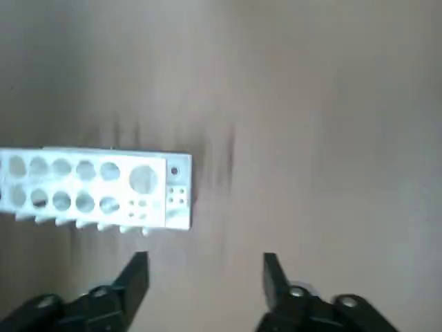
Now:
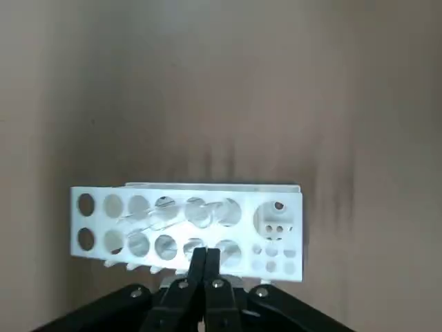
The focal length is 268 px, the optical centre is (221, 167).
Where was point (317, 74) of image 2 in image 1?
[210, 57]
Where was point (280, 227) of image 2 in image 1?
[175, 189]
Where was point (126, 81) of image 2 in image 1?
[42, 50]
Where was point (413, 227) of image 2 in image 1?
[275, 190]
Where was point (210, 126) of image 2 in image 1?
[119, 98]
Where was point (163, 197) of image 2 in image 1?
[58, 158]
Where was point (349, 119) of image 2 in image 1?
[233, 99]
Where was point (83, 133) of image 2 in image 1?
[0, 97]
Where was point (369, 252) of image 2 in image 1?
[243, 209]
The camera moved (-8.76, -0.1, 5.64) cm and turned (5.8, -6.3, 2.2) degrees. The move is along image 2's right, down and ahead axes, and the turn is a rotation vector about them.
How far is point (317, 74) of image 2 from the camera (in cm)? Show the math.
In image 1: (210, 57)
Lens distortion: small
Corrected for the turn = (210, 57) rotated by (-5.8, 6.3, -2.2) degrees = (236, 87)
Shift in x = 236 - 317 = -81 px
Pixels from centre = 236 - 221 = 15 px
Depth = (focal length · move right - pixels from centre · move ahead) / shift = (268 · (-8.76) - 15 · 5.64) / (-81) = (-2347.68 - 84.6) / (-81) = -2432.28 / (-81) = 30.0 cm
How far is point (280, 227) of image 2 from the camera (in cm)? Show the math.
In image 1: (175, 189)
Lens distortion: small
Corrected for the turn = (175, 189) rotated by (-5.8, 6.3, -2.2) degrees = (206, 217)
Shift in x = 206 - 280 = -74 px
Pixels from centre = 206 - 221 = -15 px
Depth = (focal length · move right - pixels from centre · move ahead) / shift = (268 · (-8.76) - (-15) · 5.64) / (-74) = (-2347.68 - (-84.6)) / (-74) = -2263.08 / (-74) = 30.6 cm
